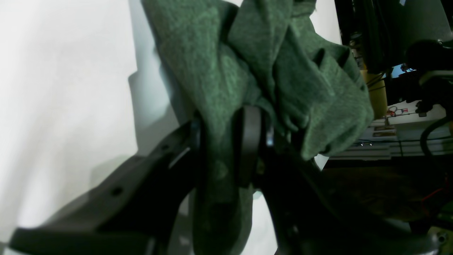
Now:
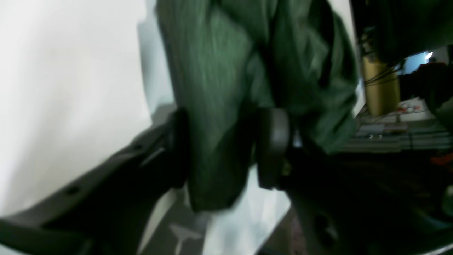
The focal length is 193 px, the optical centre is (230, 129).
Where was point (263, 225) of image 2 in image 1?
out of view
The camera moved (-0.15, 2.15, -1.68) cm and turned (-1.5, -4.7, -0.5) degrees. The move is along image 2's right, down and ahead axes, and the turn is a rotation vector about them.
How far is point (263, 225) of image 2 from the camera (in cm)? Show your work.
Match in image 1: out of view, so can't triangulate
Estimated depth ≈ 16.6 cm
